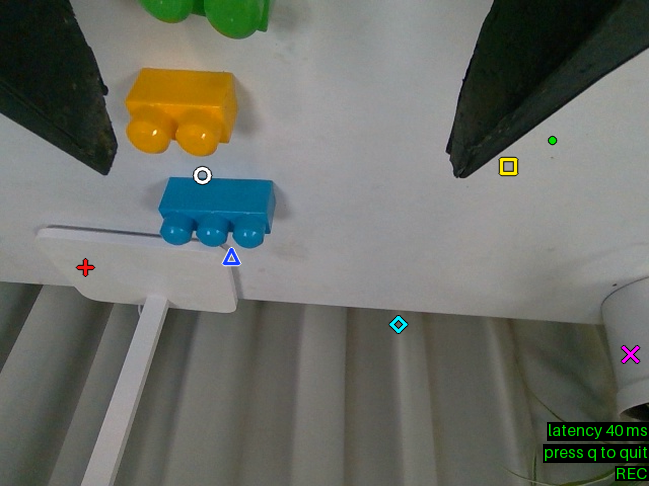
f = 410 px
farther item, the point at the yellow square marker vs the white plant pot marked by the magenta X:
white plant pot marked by the magenta X
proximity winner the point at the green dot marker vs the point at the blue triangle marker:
point at the green dot marker
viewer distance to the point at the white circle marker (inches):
14.4
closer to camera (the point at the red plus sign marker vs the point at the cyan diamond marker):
point at the red plus sign marker
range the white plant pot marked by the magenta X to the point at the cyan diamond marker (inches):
11.2
